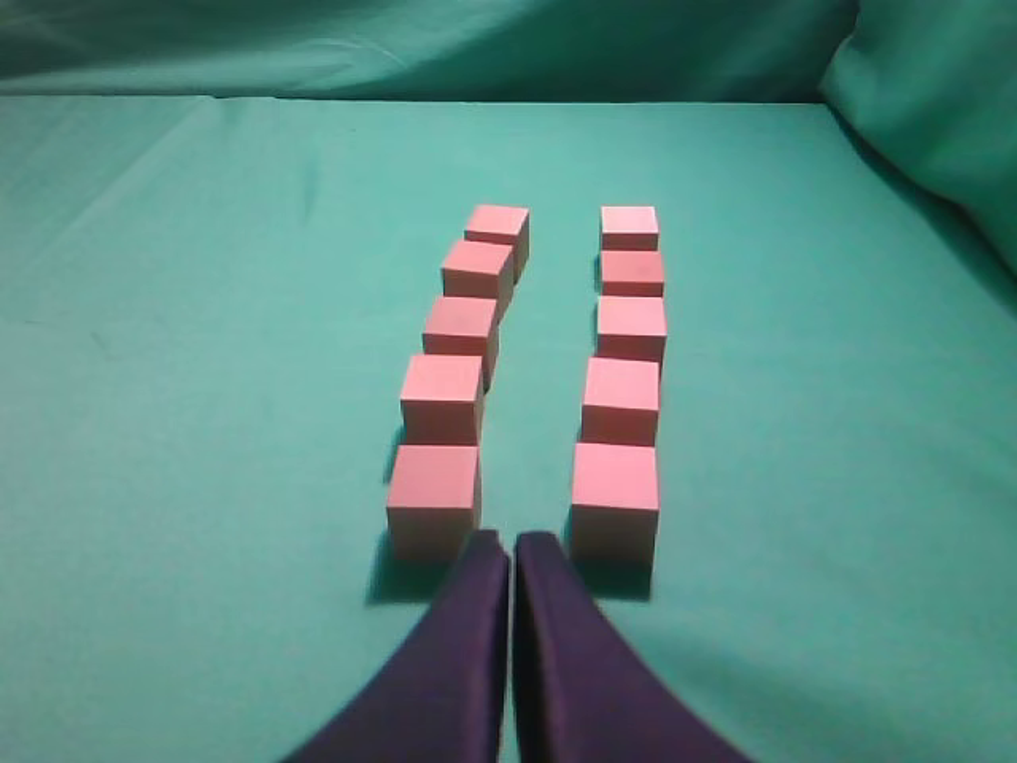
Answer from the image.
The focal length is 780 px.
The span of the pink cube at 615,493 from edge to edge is 3 centimetres.
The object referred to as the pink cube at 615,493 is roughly 4 centimetres long.
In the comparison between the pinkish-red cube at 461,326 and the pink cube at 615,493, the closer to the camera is the pink cube.
